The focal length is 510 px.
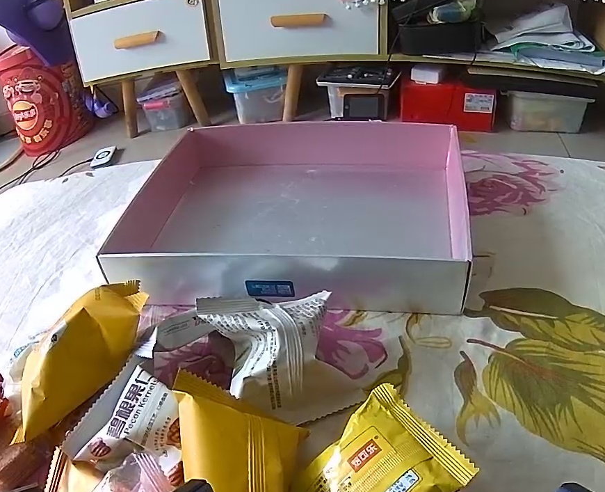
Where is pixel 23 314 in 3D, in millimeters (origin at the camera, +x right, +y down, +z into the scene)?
(-237, 43, 389)

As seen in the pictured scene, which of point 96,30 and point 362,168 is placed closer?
point 362,168

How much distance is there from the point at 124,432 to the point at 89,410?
0.193ft

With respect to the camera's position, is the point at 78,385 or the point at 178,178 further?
the point at 178,178

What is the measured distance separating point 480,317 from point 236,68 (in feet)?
3.680

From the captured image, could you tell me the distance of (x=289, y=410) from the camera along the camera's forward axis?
0.870 feet

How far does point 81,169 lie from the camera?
1288mm

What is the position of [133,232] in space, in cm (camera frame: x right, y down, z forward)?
(-13.1, -1.5, 38.9)

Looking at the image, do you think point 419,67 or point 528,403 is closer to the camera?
point 528,403

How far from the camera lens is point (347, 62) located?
1210 millimetres

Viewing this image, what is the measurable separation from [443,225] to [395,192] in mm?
61

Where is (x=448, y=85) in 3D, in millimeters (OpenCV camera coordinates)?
(326, -392, 1151)

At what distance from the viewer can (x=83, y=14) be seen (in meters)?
1.131

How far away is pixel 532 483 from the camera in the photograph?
22.2 centimetres

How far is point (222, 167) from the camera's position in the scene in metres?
0.503

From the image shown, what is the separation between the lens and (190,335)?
0.926ft

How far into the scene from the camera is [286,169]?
485 millimetres

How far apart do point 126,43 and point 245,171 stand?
0.891 metres

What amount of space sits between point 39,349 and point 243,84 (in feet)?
3.597

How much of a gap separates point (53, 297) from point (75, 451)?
18.9 cm

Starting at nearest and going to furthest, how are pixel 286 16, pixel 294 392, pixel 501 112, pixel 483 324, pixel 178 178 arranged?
pixel 294 392 → pixel 483 324 → pixel 178 178 → pixel 286 16 → pixel 501 112

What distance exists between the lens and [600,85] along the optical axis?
117.2cm

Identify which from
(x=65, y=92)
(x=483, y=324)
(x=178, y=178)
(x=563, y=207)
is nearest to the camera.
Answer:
(x=483, y=324)
